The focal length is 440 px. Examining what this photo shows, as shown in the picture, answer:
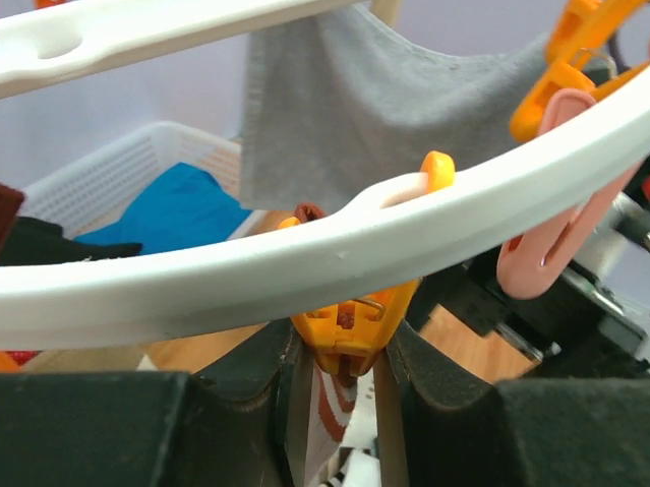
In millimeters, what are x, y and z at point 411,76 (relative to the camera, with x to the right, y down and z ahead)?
(77, -148, 387)

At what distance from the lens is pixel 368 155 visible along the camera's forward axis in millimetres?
431

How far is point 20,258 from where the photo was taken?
19.14 inches

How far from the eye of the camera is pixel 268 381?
7.4 centimetres

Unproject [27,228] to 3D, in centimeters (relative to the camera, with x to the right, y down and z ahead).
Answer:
(-34.1, -1.7, 51.8)

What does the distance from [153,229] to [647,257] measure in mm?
824

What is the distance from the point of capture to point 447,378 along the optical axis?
0.254ft

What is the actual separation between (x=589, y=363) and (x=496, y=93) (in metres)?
0.225

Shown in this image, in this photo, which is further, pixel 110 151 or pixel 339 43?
pixel 110 151

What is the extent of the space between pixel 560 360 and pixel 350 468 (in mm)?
274

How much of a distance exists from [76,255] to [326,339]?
0.462 m

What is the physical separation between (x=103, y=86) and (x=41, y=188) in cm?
17.3

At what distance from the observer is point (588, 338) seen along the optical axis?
0.220m

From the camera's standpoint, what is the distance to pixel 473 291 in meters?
0.276

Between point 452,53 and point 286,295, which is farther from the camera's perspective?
point 452,53

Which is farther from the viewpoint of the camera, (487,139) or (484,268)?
(487,139)

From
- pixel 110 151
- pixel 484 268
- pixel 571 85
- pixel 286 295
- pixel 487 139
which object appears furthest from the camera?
pixel 110 151

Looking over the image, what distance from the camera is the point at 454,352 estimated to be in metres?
0.632

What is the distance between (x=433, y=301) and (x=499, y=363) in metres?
0.429

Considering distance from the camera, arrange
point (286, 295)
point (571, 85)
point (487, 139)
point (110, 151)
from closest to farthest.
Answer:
point (286, 295)
point (571, 85)
point (487, 139)
point (110, 151)

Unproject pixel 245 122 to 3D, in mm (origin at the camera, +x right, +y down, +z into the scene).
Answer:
(-79, -121, 447)

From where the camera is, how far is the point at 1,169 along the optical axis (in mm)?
551

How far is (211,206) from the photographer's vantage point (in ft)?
2.348
